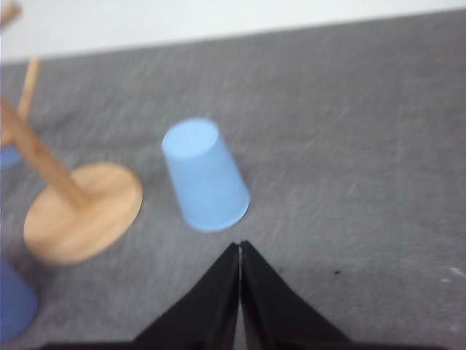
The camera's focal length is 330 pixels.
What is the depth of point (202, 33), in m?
0.716
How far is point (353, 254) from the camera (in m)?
0.326
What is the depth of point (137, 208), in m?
0.410
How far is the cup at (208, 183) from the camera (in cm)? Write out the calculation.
True size ≈ 12.6 cm
Edges: (187, 119), (223, 228)
Apparent size = √((223 − 187)² + (228 − 119)²) = 115 px
Depth = focal length × true size ÷ apparent size = 330 × 12.6 ÷ 115 = 36.2 cm
